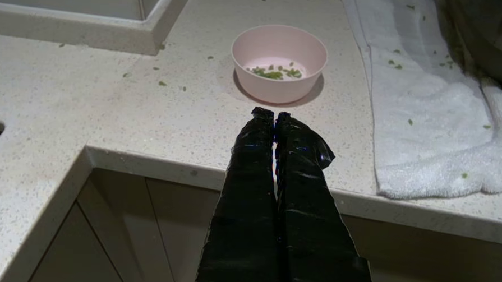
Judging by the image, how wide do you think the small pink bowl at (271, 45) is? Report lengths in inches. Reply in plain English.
The width across the small pink bowl at (271, 45) works out to 4.5 inches.

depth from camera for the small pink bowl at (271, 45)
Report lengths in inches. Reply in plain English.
From the viewpoint of this photo, the small pink bowl at (271, 45) is 19.7 inches away.

